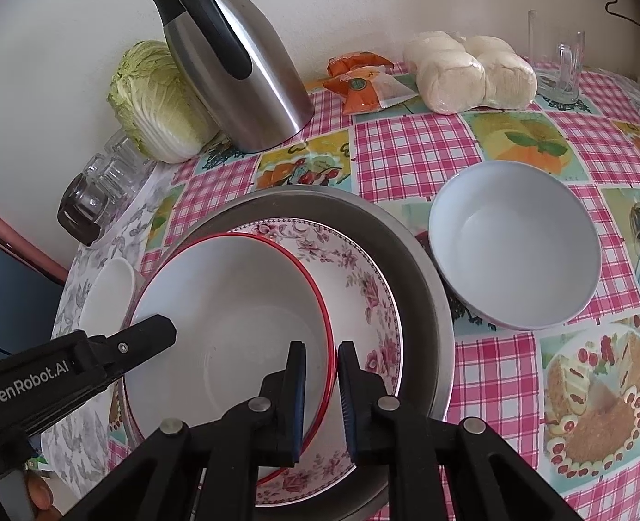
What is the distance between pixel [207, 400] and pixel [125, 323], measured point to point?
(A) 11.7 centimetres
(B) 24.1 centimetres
A
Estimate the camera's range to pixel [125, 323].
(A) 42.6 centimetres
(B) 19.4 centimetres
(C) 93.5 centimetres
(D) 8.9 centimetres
B
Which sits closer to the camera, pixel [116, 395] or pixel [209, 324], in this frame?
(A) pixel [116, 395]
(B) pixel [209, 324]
B
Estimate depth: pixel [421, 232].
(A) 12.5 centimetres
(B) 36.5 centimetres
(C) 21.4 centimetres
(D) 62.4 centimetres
C
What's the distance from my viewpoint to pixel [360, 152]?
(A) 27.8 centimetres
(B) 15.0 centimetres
A
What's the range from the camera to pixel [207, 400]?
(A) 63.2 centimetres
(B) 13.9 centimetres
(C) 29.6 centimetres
B
